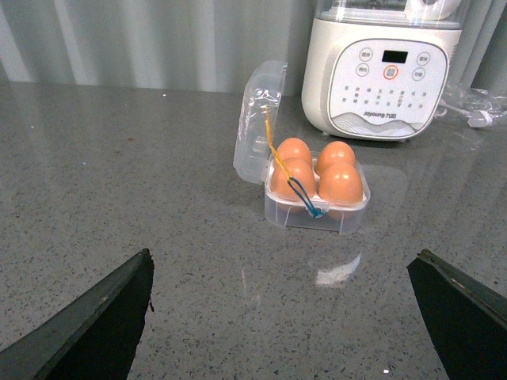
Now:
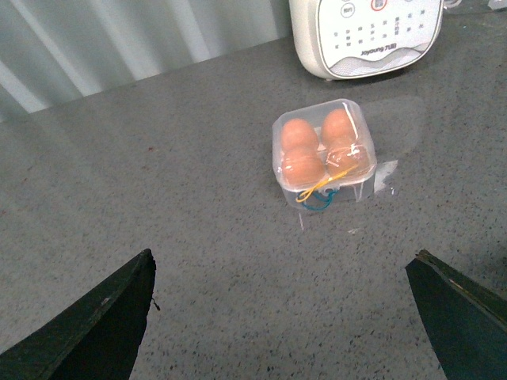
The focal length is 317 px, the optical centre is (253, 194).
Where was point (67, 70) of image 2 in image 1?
[71, 54]
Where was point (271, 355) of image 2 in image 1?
[210, 372]
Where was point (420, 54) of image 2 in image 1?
[414, 131]
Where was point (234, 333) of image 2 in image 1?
[169, 336]
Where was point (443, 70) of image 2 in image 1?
[430, 154]
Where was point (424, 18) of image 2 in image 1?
[424, 100]
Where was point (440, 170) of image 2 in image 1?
[425, 228]
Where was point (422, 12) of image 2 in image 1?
[424, 94]
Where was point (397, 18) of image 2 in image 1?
[402, 92]
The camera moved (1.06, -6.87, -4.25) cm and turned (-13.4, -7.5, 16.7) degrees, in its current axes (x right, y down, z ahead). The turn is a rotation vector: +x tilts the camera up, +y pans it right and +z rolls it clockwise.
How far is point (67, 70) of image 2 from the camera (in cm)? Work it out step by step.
Same point in image 1: (71, 54)
Lens distortion: small
With the camera's turn undone = (71, 54) rotated by (13.4, 7.5, -16.7) degrees = (61, 29)
Disparity in y = 29 - 70 = -41 px
Pixels from centre = 29 - 194 = -165 px
Depth = (focal length * move down - pixels from centre * move ahead) / disparity = (317 * (-6.87) - (-165) * (-4.25)) / (-41) = (-2177.79 - 701.25) / (-41) = -2879.04 / (-41) = 70.2 cm
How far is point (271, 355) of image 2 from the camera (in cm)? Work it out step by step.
Same point in image 1: (210, 372)
Lens distortion: small
With the camera's turn undone = (210, 372) rotated by (13.4, 7.5, -16.7) degrees = (291, 284)
Disparity in y = 284 - 355 = -71 px
Pixels from centre = 284 - 194 = 90 px
Depth = (focal length * move down - pixels from centre * move ahead) / disparity = (317 * (-6.87) - 90 * (-4.25)) / (-71) = (-2177.79 - (-382.5)) / (-71) = -1795.29 / (-71) = 25.3 cm
